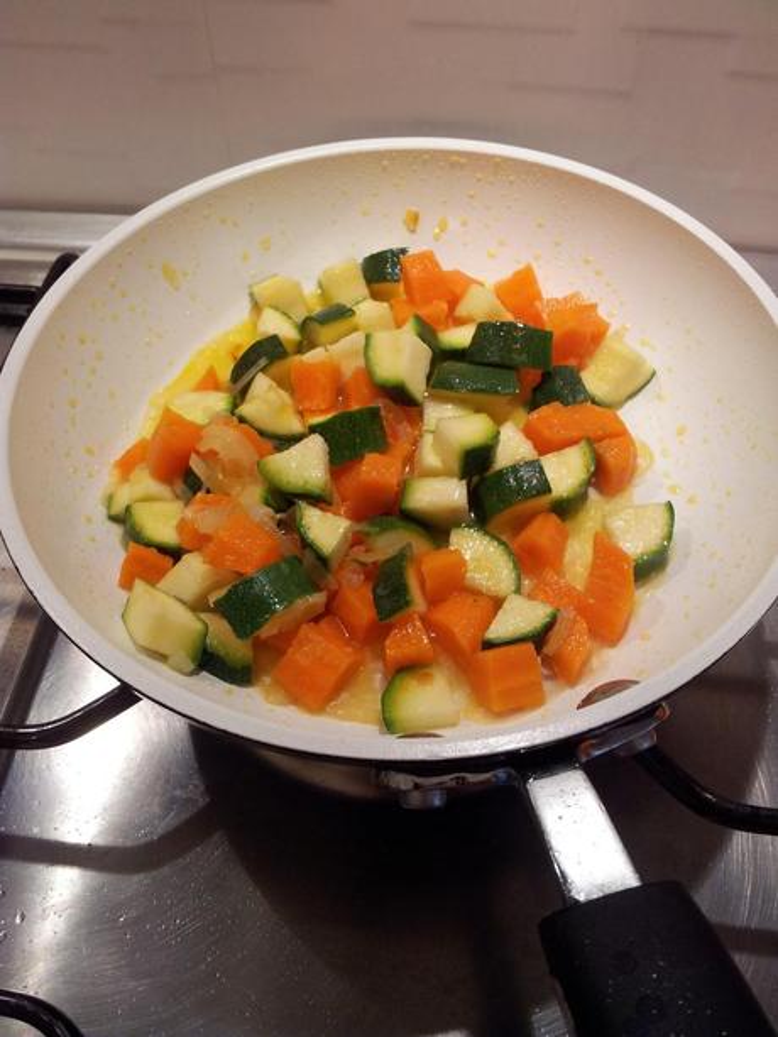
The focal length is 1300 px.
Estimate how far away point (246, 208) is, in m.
0.498
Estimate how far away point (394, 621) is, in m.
0.406
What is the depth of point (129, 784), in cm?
42.8
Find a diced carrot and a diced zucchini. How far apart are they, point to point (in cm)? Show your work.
Diced carrot: at (609, 591), depth ≈ 41.6 cm
Diced zucchini: at (264, 596), depth ≈ 39.1 cm
Gap in the image plane ≈ 10.8 cm
Depth gap = 41.6 − 39.1 = 2.5 cm
Total distance = √(gap in the image plane² + depth gap²) = √(10.8² + 2.5²) = 11.1 cm
